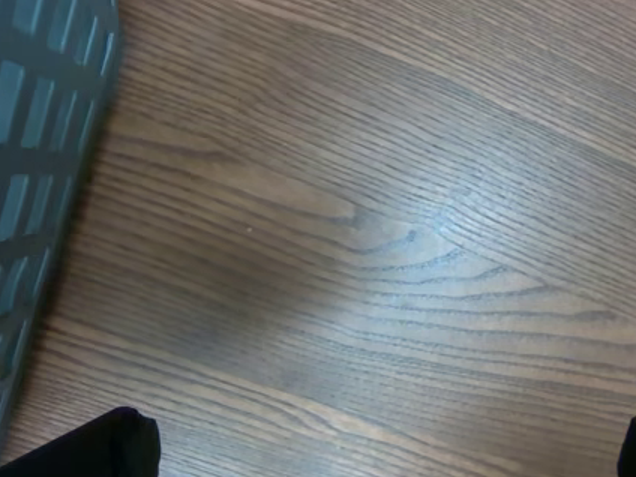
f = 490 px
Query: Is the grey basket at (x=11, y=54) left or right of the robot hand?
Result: Left.
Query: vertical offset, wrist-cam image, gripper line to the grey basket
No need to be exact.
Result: 65 mm up.
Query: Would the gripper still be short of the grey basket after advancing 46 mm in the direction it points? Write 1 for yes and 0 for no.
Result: 1
